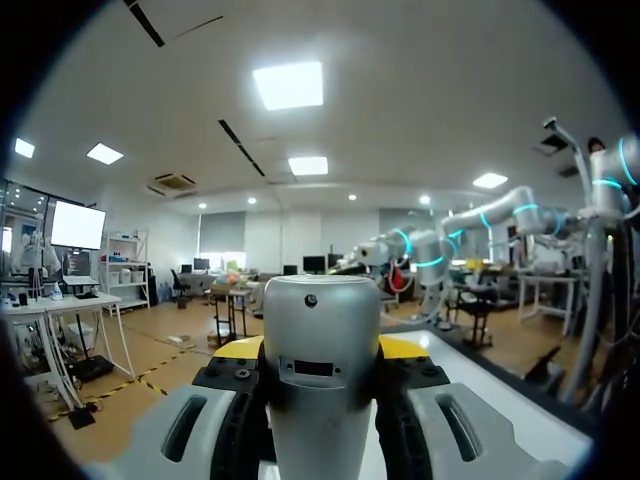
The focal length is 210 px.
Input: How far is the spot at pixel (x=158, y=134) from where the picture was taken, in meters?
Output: About 1.776 meters
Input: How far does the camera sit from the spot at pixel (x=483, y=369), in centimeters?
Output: About 35.9 centimeters
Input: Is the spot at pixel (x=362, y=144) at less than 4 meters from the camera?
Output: Yes
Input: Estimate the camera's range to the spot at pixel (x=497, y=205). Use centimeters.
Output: About 61.2 centimeters
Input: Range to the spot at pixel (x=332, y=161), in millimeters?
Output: About 3200 millimeters
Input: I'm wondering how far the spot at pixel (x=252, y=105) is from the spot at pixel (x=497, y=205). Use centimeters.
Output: About 226.0 centimeters
